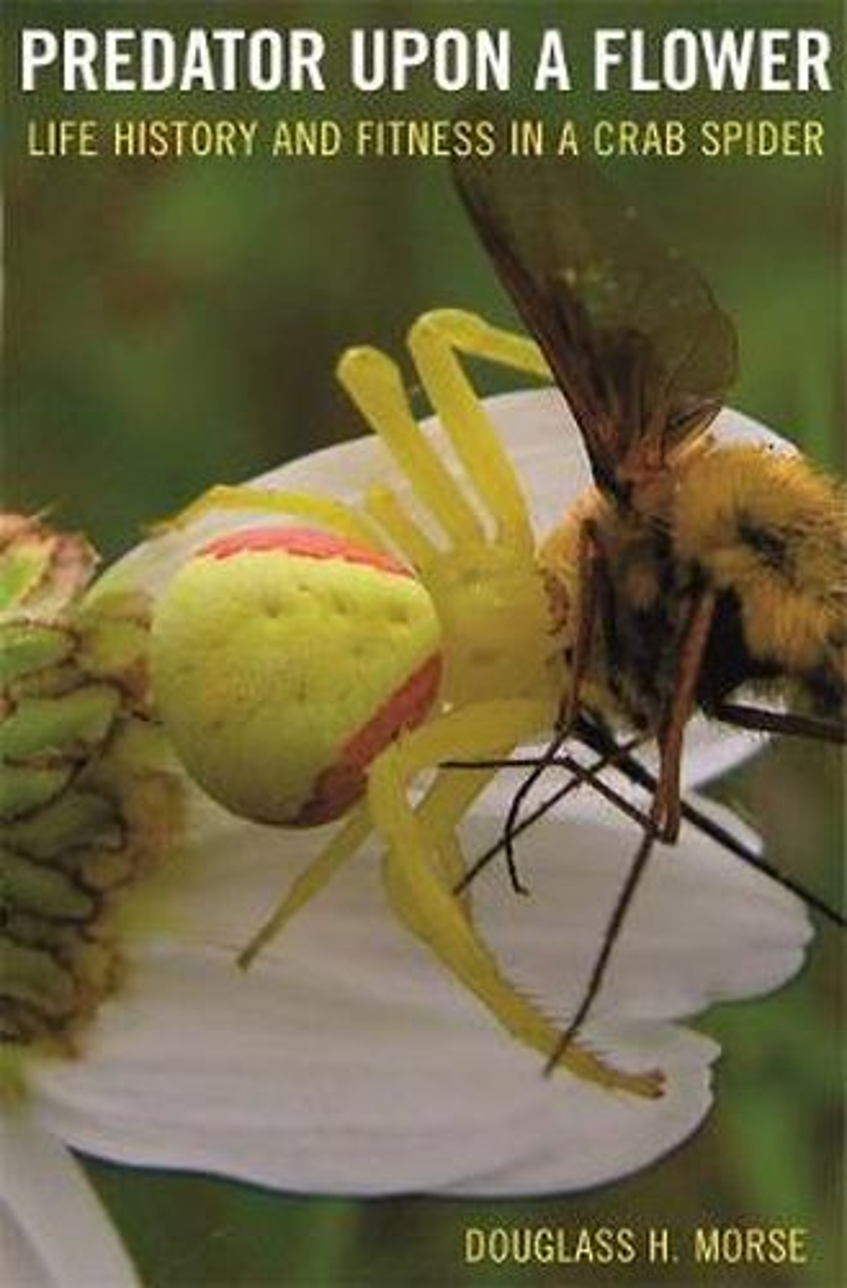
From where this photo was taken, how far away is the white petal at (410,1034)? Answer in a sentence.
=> It's 0.10 m away.
